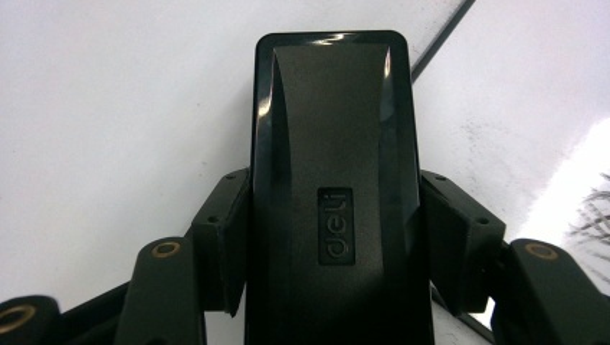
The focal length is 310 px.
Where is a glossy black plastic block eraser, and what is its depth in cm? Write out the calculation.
Position in the image: (340, 286)
Opposite edges: (253, 189), (418, 187)
Apparent span = √((418 - 253)² + (189 - 187)²) = 165 px
True span ≈ 4.2 cm
Depth = focal length × true span / apparent span = 310 × 4.2 / 165 = 7.9 cm
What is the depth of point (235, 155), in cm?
13.3
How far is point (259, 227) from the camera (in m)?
0.077
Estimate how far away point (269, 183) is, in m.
0.080
